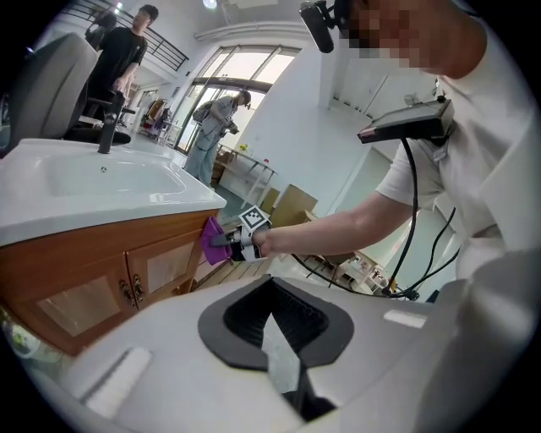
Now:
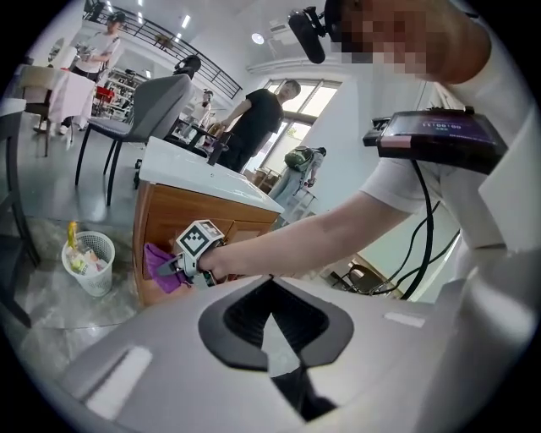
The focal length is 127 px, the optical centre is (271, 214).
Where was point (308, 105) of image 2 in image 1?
[263, 72]
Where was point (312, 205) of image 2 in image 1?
[272, 180]
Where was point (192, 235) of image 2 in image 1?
moved
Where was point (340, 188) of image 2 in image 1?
[300, 160]
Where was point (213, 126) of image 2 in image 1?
[154, 104]
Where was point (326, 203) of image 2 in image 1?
[287, 177]
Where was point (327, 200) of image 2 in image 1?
[287, 174]
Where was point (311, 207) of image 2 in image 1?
[271, 183]
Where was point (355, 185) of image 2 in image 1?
[316, 156]
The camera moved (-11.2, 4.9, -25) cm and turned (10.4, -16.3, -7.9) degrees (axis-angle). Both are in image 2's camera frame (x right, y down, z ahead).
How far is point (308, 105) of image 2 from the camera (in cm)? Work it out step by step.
In image 1: (263, 72)
Lens distortion: too large to triangulate
Depth ≈ 342.0 cm
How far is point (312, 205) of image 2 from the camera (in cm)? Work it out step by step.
In image 1: (272, 180)
Lens distortion: small
Without the rotation = (272, 180) rotated by (-10.4, 16.3, 7.9) degrees = (312, 206)
Parallax in y = 206 - 205 = 1 px, too small to triangulate
Depth ≈ 284.0 cm
